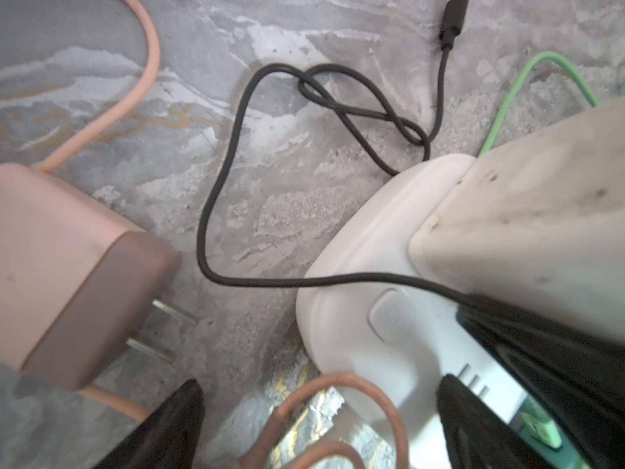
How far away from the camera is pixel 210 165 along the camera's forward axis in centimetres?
10.4

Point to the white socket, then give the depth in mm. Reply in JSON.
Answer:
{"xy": [349, 324], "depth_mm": 87}

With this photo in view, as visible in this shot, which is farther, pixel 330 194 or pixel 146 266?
pixel 330 194

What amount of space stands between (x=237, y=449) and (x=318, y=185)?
106 millimetres

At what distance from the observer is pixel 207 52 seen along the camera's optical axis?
0.104m

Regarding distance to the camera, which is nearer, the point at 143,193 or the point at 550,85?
the point at 143,193

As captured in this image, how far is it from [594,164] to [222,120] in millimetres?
111

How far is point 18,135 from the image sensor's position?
0.290ft

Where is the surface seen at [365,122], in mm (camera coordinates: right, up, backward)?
(25, 48, -122)

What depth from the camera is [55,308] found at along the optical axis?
0.226 feet

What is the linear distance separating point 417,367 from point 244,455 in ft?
0.247

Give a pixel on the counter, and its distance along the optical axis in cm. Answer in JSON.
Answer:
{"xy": [276, 183], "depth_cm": 11.1}

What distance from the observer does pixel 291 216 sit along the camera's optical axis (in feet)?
0.368

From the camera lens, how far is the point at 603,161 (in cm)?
5.0

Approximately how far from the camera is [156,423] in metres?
0.073

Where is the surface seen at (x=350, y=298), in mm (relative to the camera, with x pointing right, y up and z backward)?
(13, -20, -86)

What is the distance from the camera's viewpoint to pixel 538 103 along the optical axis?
0.502ft

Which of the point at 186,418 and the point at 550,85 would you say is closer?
the point at 186,418

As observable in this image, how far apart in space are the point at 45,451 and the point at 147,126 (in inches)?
4.29
